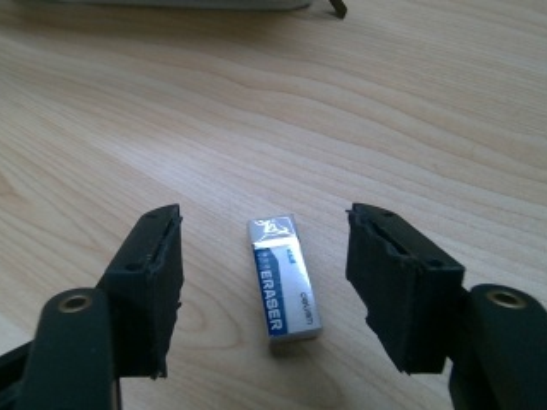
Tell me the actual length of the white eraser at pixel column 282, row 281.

~42 mm

